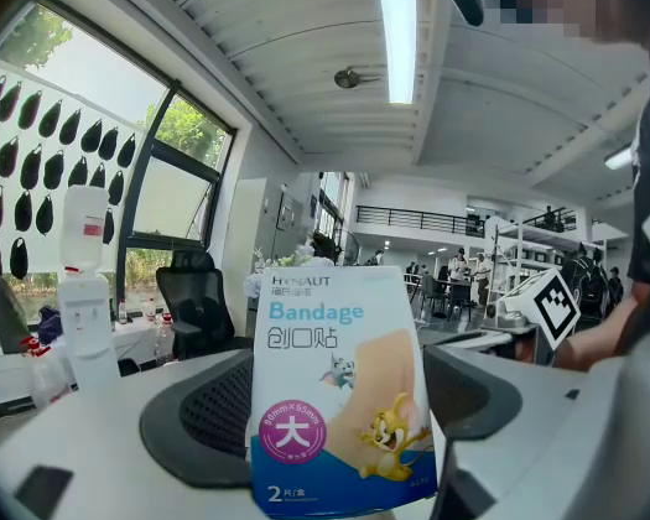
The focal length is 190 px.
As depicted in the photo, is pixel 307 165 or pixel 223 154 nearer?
pixel 223 154

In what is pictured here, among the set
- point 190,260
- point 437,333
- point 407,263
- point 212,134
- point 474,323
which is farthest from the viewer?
point 407,263

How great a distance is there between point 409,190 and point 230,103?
5029mm

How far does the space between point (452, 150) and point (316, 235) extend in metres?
2.912

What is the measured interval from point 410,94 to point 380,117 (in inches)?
33.02

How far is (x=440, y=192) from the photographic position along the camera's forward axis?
477.7 centimetres

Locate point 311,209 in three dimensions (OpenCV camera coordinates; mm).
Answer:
(-298, -1076, 3930)

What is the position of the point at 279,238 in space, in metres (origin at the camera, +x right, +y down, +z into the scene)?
(-0.537, -0.254, 2.159)

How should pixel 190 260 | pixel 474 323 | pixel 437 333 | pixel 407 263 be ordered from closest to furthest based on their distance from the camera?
pixel 190 260 → pixel 437 333 → pixel 474 323 → pixel 407 263

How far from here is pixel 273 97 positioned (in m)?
1.777

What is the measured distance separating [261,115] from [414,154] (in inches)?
79.39

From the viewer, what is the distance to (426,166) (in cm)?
232.1

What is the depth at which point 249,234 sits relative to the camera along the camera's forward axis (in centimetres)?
179.4

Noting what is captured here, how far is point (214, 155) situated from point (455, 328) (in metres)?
4.362

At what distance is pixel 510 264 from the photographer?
69.15 inches

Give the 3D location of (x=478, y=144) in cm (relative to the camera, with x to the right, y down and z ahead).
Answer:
(191.1, -149.8, 169.3)

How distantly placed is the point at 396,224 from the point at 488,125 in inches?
151.83

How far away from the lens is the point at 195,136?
1.624 meters

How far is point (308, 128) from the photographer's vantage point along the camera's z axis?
2341mm

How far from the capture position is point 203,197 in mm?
1947

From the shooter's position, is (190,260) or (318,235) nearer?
(190,260)

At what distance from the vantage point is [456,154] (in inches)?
81.10

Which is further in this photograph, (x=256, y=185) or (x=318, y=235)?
(x=318, y=235)
